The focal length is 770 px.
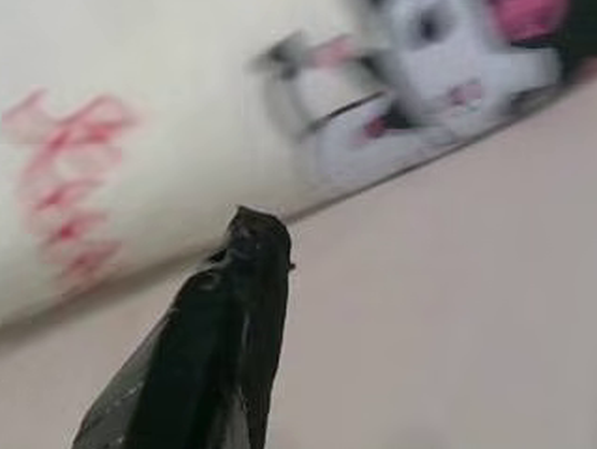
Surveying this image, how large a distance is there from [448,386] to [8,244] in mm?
198

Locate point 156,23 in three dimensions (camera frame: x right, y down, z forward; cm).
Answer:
(-6.3, -9.0, 34.1)

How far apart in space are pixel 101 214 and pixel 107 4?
0.096 metres

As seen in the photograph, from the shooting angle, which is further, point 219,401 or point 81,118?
point 81,118

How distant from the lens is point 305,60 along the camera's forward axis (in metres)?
0.340

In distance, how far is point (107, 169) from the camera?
32.7cm

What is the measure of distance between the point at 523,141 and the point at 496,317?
0.323ft

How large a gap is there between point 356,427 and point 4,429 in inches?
6.27

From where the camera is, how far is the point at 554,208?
37.0 cm

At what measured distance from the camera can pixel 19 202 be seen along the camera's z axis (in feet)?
1.057

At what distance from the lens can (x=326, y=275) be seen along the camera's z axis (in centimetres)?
37.0

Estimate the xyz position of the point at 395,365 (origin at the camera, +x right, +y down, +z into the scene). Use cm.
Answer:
(4.4, 6.4, 34.7)

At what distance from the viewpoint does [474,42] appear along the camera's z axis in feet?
1.152

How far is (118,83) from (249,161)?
6.5cm

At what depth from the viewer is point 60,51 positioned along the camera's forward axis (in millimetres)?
336

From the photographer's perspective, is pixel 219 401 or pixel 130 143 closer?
pixel 219 401

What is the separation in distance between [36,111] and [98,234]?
0.190 feet

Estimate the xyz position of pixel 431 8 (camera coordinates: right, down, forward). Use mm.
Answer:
(62, -101, 346)

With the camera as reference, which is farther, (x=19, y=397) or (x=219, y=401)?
(x=19, y=397)

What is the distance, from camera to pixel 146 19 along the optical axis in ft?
1.119

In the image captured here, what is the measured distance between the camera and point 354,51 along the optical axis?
0.343 m
